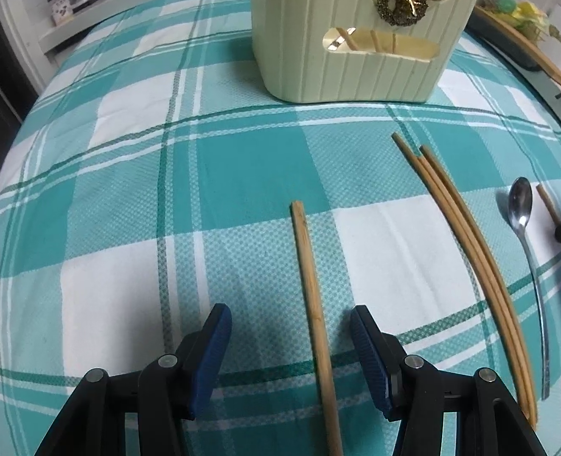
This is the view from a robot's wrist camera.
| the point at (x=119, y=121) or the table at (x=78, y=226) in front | the table at (x=78, y=226) |
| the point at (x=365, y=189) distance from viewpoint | 15.0 cm |
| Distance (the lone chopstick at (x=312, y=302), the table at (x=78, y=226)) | 15.8 cm |
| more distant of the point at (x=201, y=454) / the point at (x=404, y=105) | the point at (x=404, y=105) |
